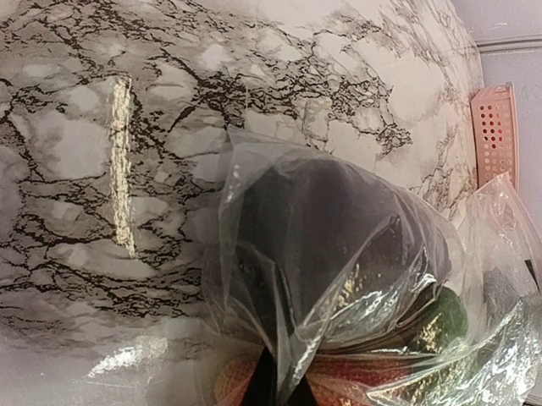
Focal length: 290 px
Figure out the depth difference between the point at x=418, y=118 and the closer point at x=243, y=61
Answer in a sentence.
The additional distance from the camera to the point at x=418, y=118, beyond the point at x=243, y=61, is 0.130 m.
Is the point at x=189, y=220 or is the point at x=95, y=63 the farther one from the camera? Answer in a sentence.
Between the point at x=189, y=220 and the point at x=95, y=63, the greater distance from the camera belongs to the point at x=189, y=220.
What is the Euclidean distance between the point at x=95, y=63 and the point at x=82, y=101? Answer in a sentence.
Taking depth into account, the point at x=95, y=63 and the point at x=82, y=101 are 0.016 m apart.
In terms of depth, which comes first from the camera: the point at x=168, y=339 or the point at x=82, y=101? Answer in a sentence.
Out of the point at x=168, y=339 and the point at x=82, y=101, closest to the camera is the point at x=82, y=101.
Can you tell how far the point at x=138, y=159 is from the camera? Answer in a sentence.
Along the camera's viewing axis, the point at x=138, y=159 is 0.096 m out.
Not the pixel distance, the real one: how far is the point at x=168, y=339 from the point at x=189, y=220? Answer in a sentence.
The 3D distance between the point at x=168, y=339 and the point at x=189, y=220 comes to 0.053 m.
